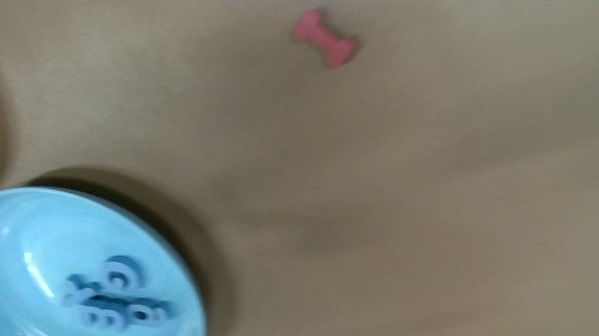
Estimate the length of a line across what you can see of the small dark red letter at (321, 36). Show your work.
True size ~ 3.3 cm
Opposite edges: (301, 19), (348, 58)
Size in the image = sqrt((348 - 301)**2 + (58 - 19)**2) = 61 px
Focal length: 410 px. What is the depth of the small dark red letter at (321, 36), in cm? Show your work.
Distance = focal length * true size / size in the image = 410 * 3.3 / 61 = 22.2 cm
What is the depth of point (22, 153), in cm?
27.9
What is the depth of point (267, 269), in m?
0.300
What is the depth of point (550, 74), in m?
0.221
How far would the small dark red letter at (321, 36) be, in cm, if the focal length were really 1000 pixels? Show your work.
Distance = focal length * true size / size in the image = 1000 * 3.3 / 61 = 54.1 cm
